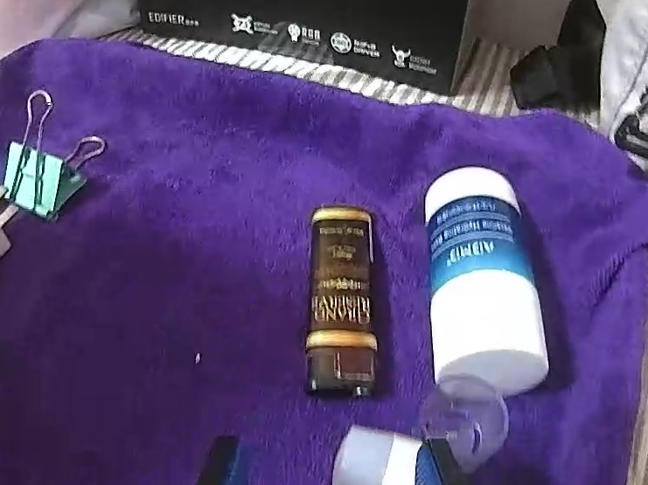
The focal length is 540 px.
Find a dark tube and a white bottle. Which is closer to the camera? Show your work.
Dark tube: at (340, 301), depth: about 18.2 cm
White bottle: at (483, 286), depth: about 15.7 cm
Depths: 15.7 < 18.2
Closer: white bottle
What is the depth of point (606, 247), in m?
0.183
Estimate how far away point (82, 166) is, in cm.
23.4
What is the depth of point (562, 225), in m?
0.196
